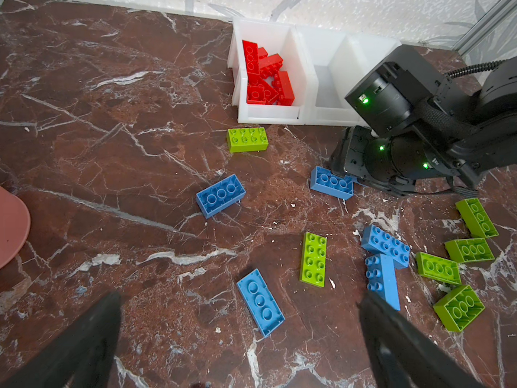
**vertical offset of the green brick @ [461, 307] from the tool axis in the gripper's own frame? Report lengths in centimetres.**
24.2cm down

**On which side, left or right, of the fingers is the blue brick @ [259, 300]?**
right

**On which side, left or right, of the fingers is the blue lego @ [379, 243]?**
right

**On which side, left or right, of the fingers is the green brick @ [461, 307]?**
right

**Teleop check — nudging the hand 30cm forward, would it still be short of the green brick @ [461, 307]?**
no

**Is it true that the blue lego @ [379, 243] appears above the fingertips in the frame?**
yes

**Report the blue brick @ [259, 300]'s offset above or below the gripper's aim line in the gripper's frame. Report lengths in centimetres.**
19.5cm down

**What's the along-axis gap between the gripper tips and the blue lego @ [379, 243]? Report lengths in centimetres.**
21.9cm

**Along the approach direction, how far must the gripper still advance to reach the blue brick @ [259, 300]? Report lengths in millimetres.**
147mm

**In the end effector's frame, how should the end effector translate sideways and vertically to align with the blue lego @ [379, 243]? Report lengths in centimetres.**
21.0cm right, then 17.7cm down

